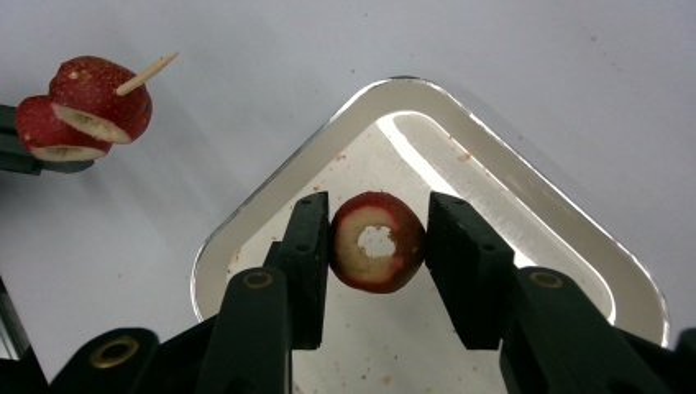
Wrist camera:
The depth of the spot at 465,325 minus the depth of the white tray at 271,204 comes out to -9.7 cm.
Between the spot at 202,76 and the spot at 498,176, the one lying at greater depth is the spot at 202,76.
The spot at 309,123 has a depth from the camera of 18.6 cm.
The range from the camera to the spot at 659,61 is 15.0 cm.
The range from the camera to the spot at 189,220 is 19.4 cm.
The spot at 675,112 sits 14.5 cm from the camera.
